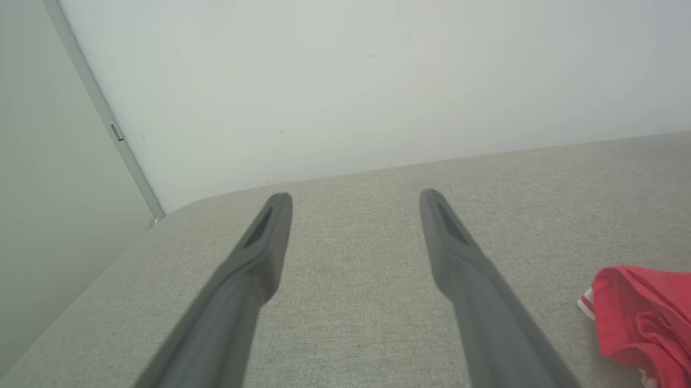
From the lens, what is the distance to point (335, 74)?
61.9cm

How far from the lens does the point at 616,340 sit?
0.18 m

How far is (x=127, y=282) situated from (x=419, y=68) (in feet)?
1.82

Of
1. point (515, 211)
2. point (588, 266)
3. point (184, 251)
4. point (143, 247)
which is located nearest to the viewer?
point (588, 266)

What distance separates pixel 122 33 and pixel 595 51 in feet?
2.93

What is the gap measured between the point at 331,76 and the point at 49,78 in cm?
50.3

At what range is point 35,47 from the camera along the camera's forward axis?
0.56m

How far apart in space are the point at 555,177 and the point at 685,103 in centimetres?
48.4

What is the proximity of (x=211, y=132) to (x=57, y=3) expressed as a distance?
0.36m

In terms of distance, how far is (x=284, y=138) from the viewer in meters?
0.70

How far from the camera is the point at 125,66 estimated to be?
0.66 meters

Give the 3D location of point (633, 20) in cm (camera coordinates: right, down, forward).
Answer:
(51.2, -31.0, 50.1)

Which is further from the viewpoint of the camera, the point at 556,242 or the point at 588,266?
the point at 556,242

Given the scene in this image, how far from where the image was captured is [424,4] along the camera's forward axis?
1.774ft

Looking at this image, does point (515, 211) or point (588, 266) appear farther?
point (515, 211)

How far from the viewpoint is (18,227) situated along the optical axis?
527 millimetres

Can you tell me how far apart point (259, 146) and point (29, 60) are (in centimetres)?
40.8

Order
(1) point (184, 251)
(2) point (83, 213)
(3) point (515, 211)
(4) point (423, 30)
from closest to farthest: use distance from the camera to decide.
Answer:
1. (3) point (515, 211)
2. (1) point (184, 251)
3. (4) point (423, 30)
4. (2) point (83, 213)

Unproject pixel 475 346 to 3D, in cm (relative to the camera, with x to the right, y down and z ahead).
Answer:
(2.6, 3.1, 6.4)

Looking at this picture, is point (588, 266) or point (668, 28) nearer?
point (588, 266)

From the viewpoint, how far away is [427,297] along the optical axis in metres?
0.26

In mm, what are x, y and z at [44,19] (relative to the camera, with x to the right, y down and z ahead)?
(-541, -313, 576)

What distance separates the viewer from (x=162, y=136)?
734 mm
